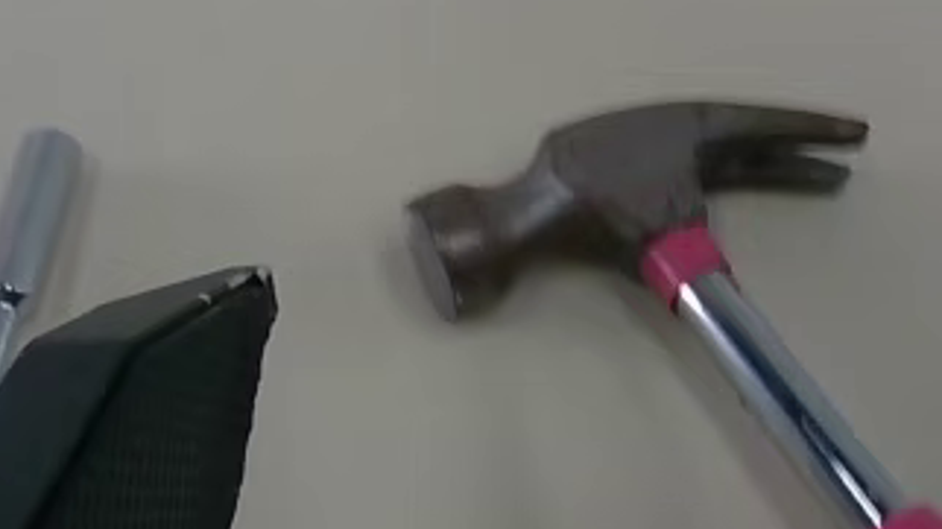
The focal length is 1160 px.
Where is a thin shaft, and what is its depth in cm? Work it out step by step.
Pixel: (765, 372)
Opposite edges: (691, 280), (884, 522)
Span in pixels = √((884 − 691)² + (522 − 280)²) = 310 px
True span ≈ 4.2 cm
Depth = focal length × true span / span in pixels = 1160 × 4.2 / 310 = 15.7 cm
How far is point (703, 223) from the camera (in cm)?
17.0
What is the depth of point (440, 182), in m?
0.182
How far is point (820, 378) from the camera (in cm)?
16.2
